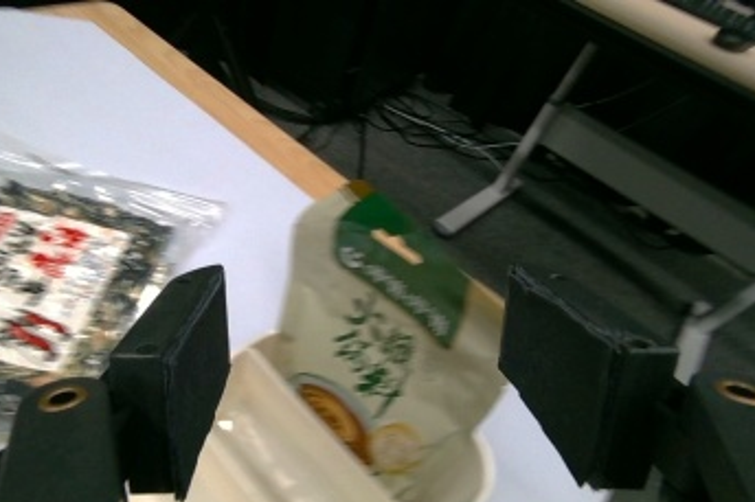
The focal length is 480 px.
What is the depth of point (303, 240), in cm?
24.9
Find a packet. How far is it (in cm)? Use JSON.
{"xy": [385, 356], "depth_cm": 23.6}
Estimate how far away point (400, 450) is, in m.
0.24
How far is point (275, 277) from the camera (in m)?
0.39
